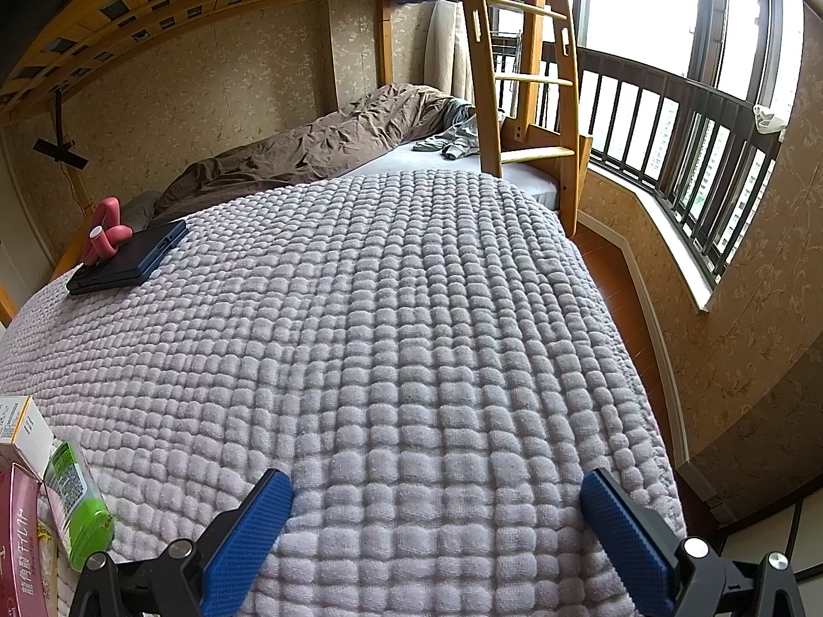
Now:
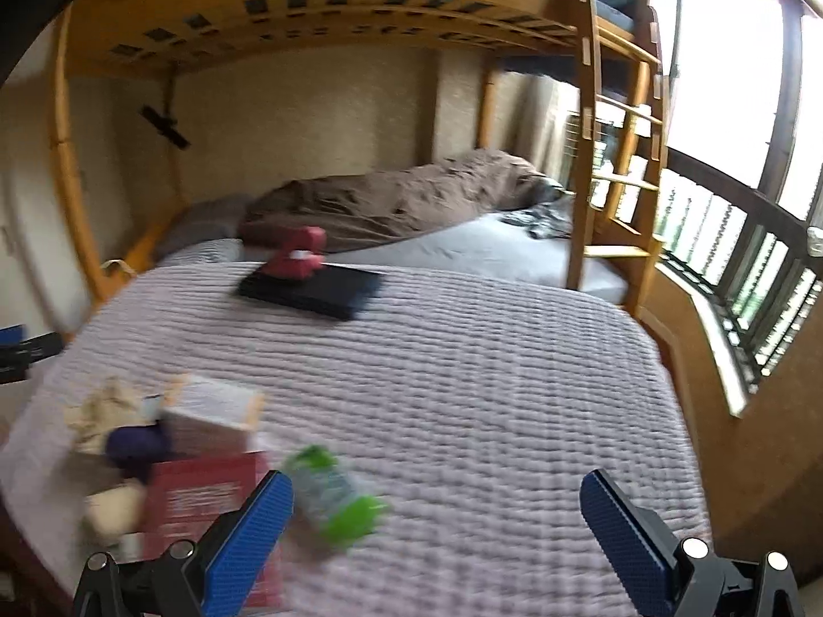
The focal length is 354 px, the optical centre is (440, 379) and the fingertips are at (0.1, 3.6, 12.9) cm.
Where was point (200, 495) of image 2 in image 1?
out of view
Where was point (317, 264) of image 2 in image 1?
[121, 234]
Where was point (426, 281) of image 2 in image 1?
[234, 210]
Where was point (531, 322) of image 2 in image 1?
[352, 215]
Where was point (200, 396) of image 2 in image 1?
out of view
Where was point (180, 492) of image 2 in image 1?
out of view
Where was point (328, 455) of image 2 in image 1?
[72, 454]
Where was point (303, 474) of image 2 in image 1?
[50, 482]
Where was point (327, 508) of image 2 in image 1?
[61, 522]
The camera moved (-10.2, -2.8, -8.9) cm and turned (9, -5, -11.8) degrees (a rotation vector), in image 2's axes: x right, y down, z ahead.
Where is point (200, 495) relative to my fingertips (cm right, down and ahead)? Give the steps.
Same point in image 1: out of view, so can't triangulate
Depth ≈ 14.1 cm
Right of the camera ≈ -12.1 cm
Down from the camera ≈ 5.9 cm
Offset = (right, down, depth) - fingertips = (-12.1, 5.9, 14.1) - (0.1, 3.6, 12.9) = (-12.2, 2.3, 1.2) cm
If I closed now, would that point be between the fingertips? no
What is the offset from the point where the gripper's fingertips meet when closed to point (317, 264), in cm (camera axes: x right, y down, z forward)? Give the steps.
Same point in image 1: (121, 234)
Lens distortion: too large to triangulate
Depth ≈ 31.7 cm
Right of the camera ≈ -12.0 cm
Down from the camera ≈ -11.2 cm
Offset = (right, down, depth) - fingertips = (-12.0, -11.2, 31.7) - (0.1, 3.6, 12.9) = (-12.1, -14.8, 18.8) cm
If I closed now, would that point be between the fingertips? no
